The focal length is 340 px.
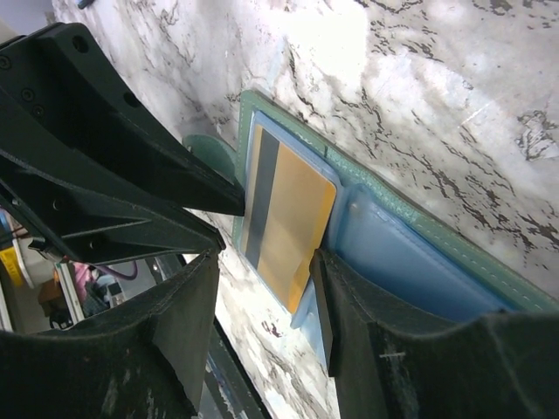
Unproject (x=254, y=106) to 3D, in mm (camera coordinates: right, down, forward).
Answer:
(-13, -50, 164)

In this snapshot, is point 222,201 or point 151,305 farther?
point 222,201

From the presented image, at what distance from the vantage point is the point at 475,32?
3.28 inches

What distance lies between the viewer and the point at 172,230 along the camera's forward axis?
0.17 m

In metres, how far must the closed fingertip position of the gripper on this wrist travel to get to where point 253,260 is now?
0.06

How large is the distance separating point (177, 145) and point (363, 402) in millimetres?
152

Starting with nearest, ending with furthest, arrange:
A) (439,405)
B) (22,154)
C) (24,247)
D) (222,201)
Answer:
(439,405)
(22,154)
(222,201)
(24,247)

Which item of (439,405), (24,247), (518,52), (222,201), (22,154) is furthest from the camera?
(24,247)

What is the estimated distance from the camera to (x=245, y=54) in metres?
0.16

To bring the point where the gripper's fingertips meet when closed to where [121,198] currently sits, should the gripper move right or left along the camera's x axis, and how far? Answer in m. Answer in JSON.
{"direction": "left", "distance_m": 0.067}

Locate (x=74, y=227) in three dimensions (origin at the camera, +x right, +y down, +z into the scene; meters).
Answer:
(-0.105, 0.008, 0.171)

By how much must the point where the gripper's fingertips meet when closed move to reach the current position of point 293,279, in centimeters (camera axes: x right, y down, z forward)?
(1.1, 1.5, 2.5)

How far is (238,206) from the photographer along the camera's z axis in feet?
0.62

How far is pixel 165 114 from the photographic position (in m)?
0.27

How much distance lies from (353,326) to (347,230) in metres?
0.06

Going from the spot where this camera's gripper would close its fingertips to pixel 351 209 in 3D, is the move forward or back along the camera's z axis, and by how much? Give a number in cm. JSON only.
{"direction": "back", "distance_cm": 1.8}

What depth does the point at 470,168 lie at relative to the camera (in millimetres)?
94

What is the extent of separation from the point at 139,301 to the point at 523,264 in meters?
0.10

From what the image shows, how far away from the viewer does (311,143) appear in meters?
0.14

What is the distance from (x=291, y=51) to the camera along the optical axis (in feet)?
0.45

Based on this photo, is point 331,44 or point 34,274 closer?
point 331,44

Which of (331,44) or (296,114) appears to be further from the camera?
(296,114)

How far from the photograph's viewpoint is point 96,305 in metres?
1.94

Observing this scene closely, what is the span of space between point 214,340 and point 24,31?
607 mm

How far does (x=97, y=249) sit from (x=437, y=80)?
0.18 m

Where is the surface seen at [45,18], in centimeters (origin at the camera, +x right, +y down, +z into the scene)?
(-39.8, -32.6, 57.0)

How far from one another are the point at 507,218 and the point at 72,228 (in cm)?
18.5
